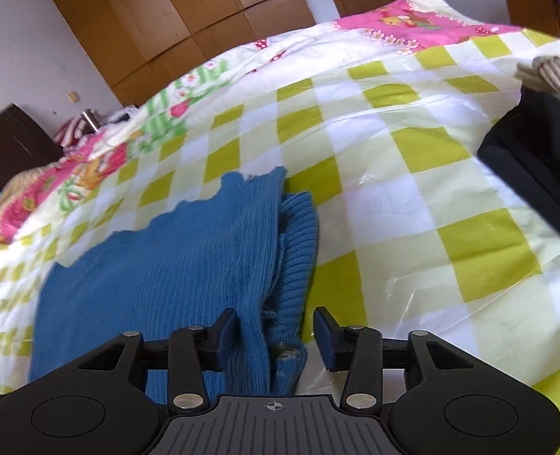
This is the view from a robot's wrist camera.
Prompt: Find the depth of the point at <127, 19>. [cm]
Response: 159.8

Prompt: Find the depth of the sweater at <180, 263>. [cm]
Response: 21.2

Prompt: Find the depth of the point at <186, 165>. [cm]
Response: 40.8

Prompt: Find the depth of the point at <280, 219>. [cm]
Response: 19.7

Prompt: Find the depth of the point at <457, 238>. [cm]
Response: 16.0

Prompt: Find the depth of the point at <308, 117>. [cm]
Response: 33.0

